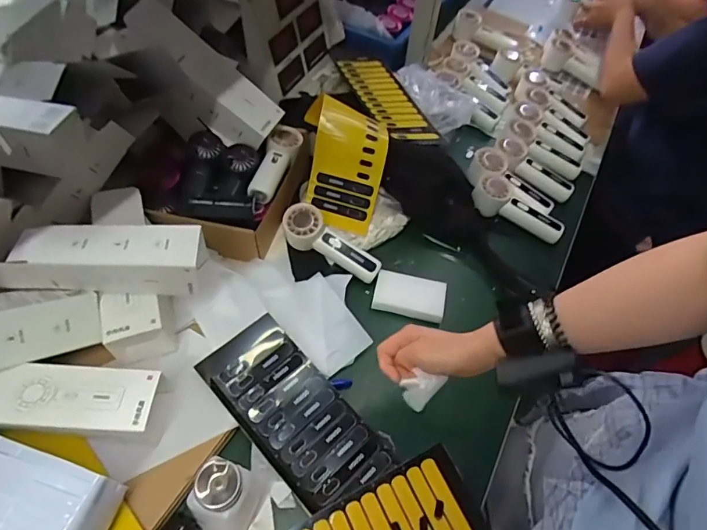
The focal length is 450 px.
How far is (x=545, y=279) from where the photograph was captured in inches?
27.92

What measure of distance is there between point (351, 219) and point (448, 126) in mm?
272

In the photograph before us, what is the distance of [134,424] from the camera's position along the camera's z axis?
0.455 metres

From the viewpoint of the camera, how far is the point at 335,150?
0.685 m

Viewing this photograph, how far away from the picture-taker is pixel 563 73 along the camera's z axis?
40.25 inches

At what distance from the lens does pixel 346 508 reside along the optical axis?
0.500 metres

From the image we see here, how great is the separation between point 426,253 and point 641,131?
1.839 ft

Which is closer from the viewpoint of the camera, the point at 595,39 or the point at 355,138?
the point at 355,138

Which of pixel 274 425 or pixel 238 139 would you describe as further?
pixel 238 139

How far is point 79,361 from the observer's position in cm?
50.8

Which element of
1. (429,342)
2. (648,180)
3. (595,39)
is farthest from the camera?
(595,39)

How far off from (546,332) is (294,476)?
0.314 m

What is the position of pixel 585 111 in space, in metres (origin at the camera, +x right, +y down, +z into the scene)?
(0.475, -0.313, 0.933)

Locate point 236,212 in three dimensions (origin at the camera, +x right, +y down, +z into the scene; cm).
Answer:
(-16.9, -7.6, 65.9)

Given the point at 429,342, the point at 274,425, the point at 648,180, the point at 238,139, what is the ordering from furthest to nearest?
the point at 648,180 → the point at 238,139 → the point at 274,425 → the point at 429,342

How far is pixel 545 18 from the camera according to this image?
1204 mm

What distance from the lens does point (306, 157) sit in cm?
79.9

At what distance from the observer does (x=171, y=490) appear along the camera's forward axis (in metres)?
0.477

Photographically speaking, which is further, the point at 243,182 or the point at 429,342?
the point at 243,182

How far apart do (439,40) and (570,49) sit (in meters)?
0.291

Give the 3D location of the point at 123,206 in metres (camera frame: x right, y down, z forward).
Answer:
(-0.323, -0.083, 0.638)

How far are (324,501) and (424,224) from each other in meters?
0.428

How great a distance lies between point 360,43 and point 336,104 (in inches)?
14.12
